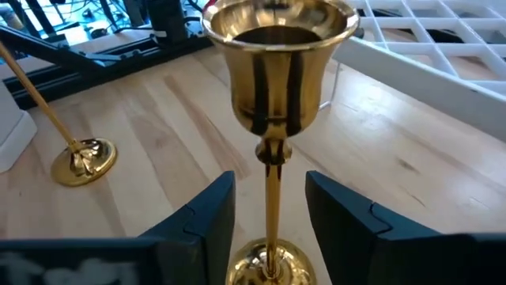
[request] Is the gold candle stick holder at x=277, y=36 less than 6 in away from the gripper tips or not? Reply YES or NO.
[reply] YES
